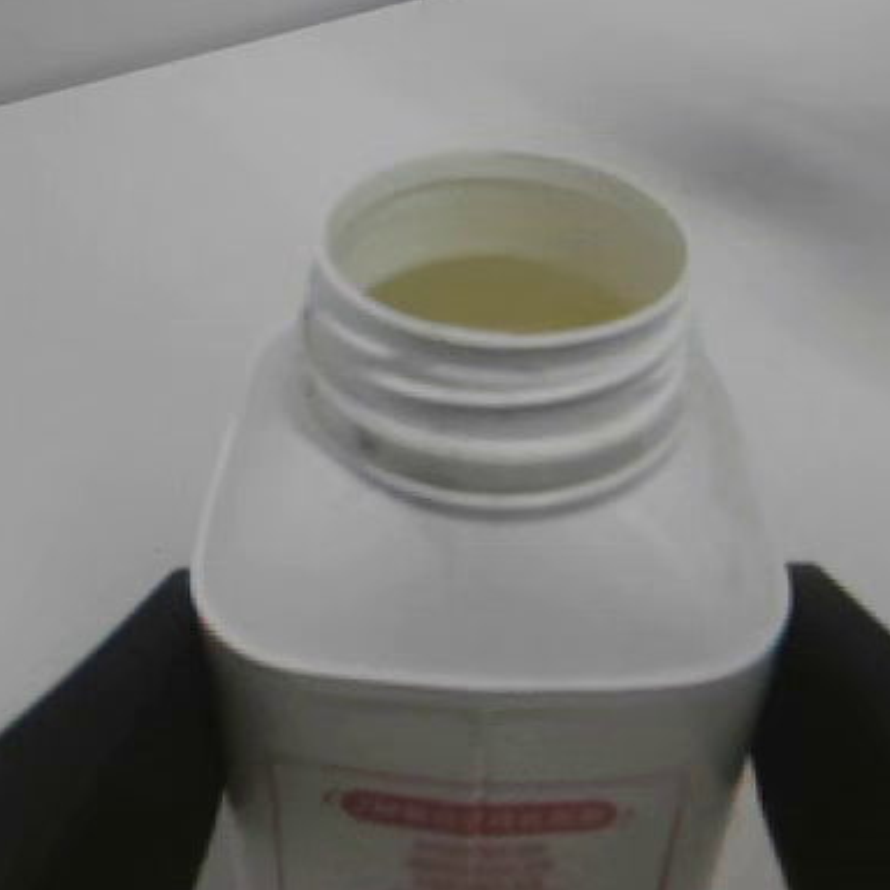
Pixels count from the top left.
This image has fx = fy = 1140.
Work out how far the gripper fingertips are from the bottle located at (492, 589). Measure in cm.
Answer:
About 2.5 cm straight-line.
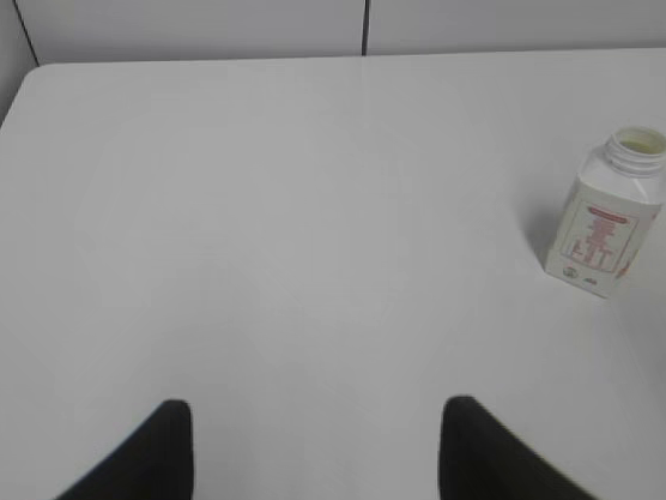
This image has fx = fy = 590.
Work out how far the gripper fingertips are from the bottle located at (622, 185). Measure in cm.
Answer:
About 33.7 cm straight-line.
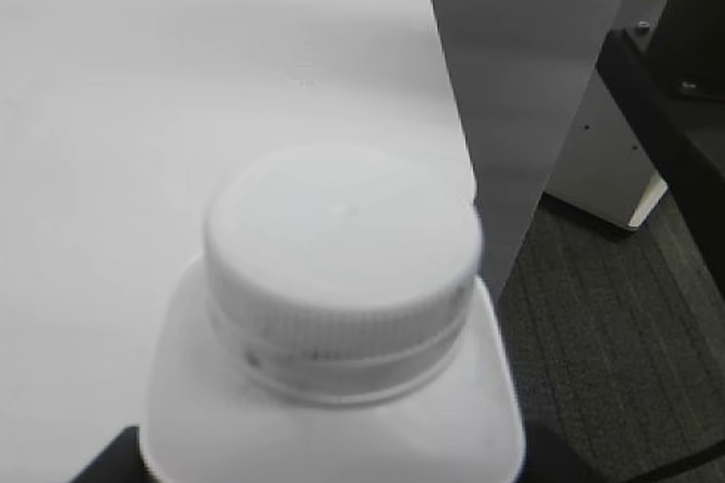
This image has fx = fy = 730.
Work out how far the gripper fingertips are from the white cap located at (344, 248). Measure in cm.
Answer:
About 4.3 cm straight-line.
